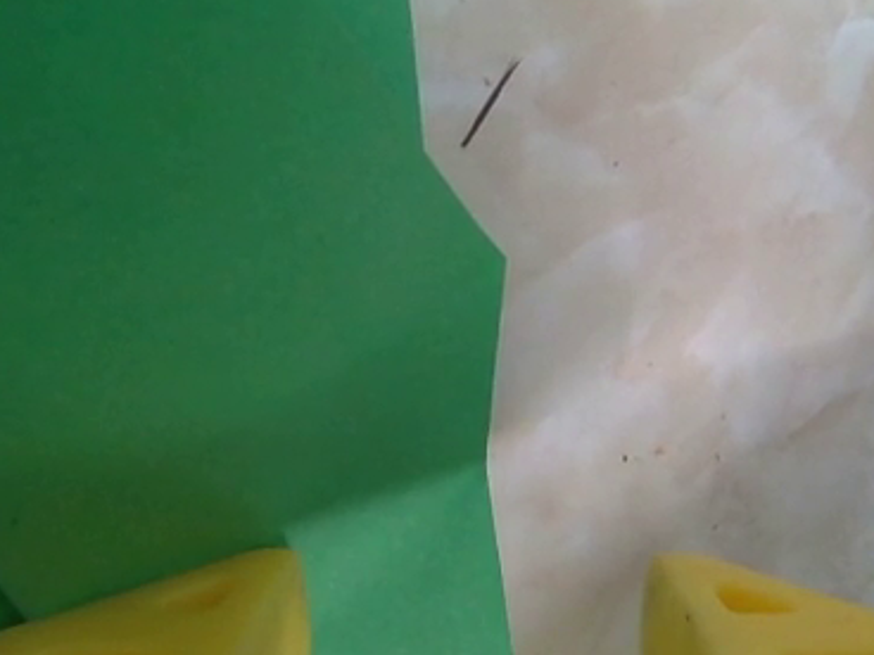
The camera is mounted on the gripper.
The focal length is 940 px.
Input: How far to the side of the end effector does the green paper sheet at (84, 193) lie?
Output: Looks like 1.1 in to the left.
